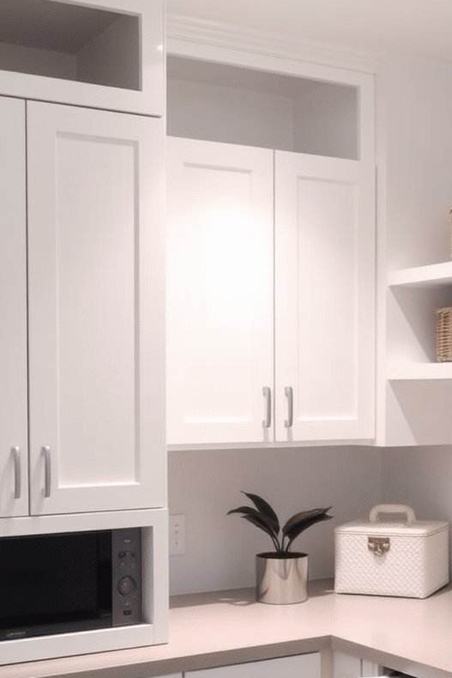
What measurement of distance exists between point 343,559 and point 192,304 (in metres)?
0.85

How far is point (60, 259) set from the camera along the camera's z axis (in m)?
2.32

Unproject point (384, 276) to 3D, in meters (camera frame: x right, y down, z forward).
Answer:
(0.43, -0.17, 2.88)

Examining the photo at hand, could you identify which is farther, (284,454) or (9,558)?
(284,454)

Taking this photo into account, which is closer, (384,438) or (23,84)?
(23,84)

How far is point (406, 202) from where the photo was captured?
2916mm

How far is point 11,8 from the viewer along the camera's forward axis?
2.51 meters

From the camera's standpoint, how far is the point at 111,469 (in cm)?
234

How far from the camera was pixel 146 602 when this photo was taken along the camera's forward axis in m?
2.40

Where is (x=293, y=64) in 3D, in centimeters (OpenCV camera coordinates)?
(18, -70, 283)

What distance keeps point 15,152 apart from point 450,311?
1.19 metres

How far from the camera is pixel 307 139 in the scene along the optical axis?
3152 mm

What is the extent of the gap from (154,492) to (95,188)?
2.22 ft

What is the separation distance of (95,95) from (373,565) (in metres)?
1.42

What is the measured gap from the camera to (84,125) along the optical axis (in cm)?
236

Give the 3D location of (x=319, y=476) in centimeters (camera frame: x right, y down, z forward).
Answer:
(28, 42, 322)

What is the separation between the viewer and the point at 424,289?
296 cm

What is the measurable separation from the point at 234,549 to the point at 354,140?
1194 millimetres

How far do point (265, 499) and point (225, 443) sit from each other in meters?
0.52

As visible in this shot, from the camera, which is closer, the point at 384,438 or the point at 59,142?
the point at 59,142

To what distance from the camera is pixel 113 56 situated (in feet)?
8.52
